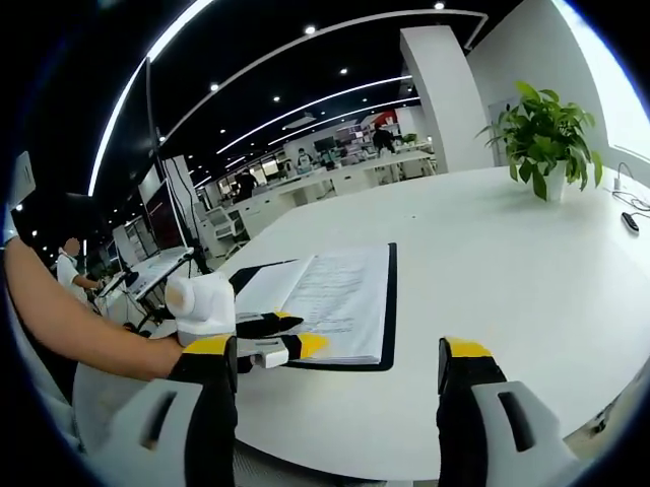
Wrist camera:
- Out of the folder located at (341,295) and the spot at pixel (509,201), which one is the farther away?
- the spot at pixel (509,201)
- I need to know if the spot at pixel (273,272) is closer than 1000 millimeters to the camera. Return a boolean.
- true
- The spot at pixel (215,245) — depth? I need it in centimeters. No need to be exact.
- about 330 centimeters
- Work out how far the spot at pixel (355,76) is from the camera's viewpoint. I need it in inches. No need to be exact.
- about 151 inches
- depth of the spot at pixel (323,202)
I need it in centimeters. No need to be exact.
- about 119 centimeters
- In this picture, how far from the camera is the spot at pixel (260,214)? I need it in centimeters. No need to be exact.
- about 284 centimeters
